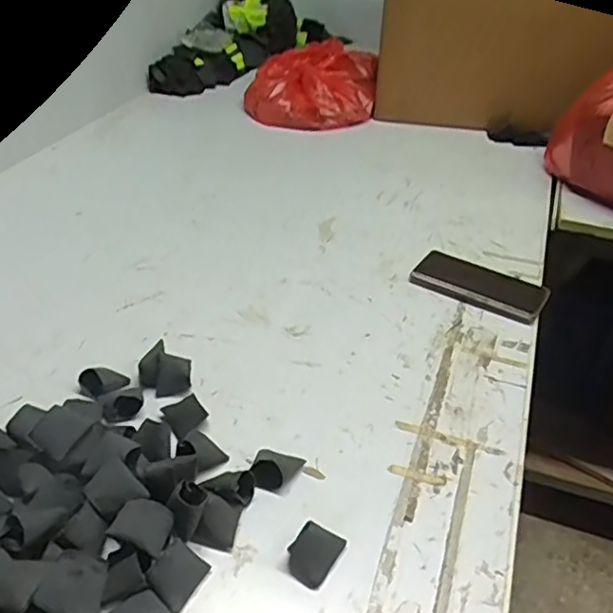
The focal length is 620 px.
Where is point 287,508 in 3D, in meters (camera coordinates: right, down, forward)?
(-0.017, 0.172, 0.528)

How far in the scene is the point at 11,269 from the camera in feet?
2.697

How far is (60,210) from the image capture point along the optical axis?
3.047 feet

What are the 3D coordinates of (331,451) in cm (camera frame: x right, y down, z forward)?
(2.3, 13.5, 57.8)

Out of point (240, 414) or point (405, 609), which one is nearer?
point (405, 609)

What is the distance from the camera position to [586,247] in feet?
3.096

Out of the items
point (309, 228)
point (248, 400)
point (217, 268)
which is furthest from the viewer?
point (309, 228)

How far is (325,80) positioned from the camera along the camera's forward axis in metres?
1.245

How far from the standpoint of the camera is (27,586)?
1.357ft

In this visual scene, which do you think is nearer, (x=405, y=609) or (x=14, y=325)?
(x=405, y=609)

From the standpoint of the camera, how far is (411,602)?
0.461 meters

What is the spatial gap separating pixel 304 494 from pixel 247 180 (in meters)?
0.638

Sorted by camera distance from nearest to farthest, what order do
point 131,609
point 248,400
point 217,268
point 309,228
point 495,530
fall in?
point 131,609
point 495,530
point 248,400
point 217,268
point 309,228

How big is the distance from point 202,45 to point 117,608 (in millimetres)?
1277

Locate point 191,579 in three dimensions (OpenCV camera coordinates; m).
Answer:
(-0.087, 0.206, 0.464)

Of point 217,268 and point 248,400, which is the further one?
point 217,268

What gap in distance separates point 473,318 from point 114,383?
415 mm

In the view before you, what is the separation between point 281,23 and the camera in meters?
1.549

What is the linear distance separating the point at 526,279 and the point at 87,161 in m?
0.726

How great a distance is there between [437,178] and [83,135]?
0.651 meters

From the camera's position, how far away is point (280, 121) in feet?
4.002

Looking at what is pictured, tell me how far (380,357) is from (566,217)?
1.458ft

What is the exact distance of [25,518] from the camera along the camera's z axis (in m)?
0.454
